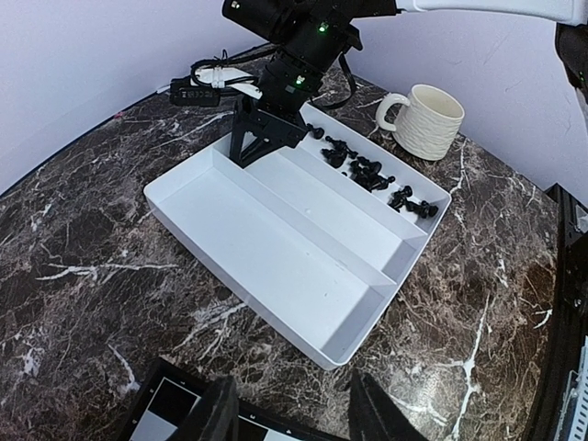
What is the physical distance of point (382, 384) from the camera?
0.850 feet

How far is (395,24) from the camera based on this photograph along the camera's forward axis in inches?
21.11

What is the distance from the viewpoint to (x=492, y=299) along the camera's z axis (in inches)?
12.72

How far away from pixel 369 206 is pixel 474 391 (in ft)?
0.80

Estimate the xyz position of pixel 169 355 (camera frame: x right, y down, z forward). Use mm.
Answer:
(-105, 120, 254)

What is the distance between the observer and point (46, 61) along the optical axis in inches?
12.09

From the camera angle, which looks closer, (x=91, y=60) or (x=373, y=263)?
(x=373, y=263)

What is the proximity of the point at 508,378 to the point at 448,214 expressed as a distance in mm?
229

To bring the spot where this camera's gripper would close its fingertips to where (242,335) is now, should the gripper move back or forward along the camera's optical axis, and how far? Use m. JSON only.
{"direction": "forward", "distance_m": 0.182}

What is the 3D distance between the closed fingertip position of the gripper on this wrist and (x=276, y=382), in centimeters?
18.2

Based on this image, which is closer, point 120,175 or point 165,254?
point 165,254

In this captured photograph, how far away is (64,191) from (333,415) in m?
0.40

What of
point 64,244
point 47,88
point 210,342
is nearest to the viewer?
point 210,342

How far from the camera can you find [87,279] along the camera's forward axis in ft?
0.92

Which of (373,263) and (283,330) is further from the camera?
(373,263)

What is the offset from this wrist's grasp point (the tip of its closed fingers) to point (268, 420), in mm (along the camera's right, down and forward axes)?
(-16, 105, 126)

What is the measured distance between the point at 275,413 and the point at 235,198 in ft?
0.77

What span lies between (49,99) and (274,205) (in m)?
0.37

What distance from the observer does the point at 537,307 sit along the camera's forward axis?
12.66 inches

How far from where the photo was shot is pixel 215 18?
515mm

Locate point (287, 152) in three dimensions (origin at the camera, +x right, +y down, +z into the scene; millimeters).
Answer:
(1, -90, 409)

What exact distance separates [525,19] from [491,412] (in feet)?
2.00

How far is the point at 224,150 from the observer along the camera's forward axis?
1.253 feet

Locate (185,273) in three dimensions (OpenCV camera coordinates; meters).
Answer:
(-0.101, 0.052, 0.303)

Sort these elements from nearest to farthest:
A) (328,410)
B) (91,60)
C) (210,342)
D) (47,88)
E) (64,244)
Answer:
(328,410)
(210,342)
(64,244)
(47,88)
(91,60)

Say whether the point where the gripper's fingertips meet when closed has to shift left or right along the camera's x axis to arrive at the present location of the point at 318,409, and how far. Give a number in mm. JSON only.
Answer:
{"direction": "right", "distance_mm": 26}

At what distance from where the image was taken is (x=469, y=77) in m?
0.51
